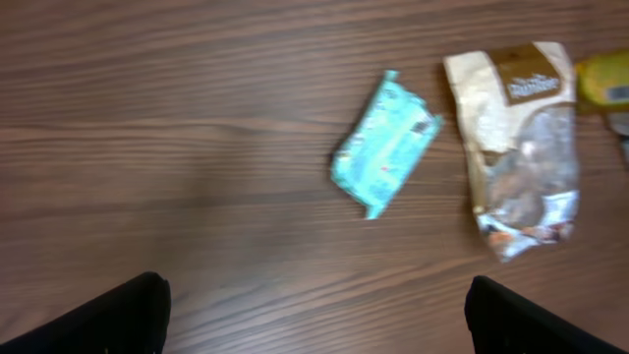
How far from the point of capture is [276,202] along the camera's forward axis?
0.31m

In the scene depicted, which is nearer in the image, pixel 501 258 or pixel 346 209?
pixel 346 209

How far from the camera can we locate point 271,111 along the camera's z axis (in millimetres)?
305

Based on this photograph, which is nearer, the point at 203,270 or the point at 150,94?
the point at 150,94

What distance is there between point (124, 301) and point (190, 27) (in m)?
0.27

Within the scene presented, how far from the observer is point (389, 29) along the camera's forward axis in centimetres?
32.0

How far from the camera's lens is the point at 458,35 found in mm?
335

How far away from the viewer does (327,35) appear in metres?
0.31

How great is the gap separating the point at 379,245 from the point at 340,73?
0.18 metres

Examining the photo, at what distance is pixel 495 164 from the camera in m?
0.33

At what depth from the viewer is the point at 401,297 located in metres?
0.35

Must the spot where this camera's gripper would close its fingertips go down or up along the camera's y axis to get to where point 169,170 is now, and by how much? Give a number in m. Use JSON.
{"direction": "up", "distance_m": 0.040}

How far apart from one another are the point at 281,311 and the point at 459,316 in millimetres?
207

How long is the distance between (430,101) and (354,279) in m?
0.20

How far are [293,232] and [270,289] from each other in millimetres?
62

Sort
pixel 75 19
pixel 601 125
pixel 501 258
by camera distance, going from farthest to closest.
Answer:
pixel 601 125 > pixel 501 258 > pixel 75 19

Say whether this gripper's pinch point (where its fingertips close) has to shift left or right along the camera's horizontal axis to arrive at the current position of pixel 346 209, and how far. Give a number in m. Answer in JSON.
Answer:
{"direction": "right", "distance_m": 0.032}

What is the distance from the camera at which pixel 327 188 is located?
32.2 centimetres

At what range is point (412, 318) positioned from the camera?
0.35 meters

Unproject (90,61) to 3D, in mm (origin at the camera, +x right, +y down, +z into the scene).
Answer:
(-193, -100, 271)

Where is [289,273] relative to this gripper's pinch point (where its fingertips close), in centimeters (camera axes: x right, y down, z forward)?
(-2.6, 6.3, 22.7)

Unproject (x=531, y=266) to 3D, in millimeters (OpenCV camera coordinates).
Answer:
(259, 107, 380)

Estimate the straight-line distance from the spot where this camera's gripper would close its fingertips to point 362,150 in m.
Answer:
0.21

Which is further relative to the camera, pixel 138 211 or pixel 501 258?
pixel 501 258

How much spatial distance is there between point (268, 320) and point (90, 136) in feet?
0.78

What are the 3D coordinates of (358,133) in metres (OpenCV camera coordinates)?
(0.039, -0.041, 0.294)

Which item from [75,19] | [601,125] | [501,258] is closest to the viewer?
[75,19]
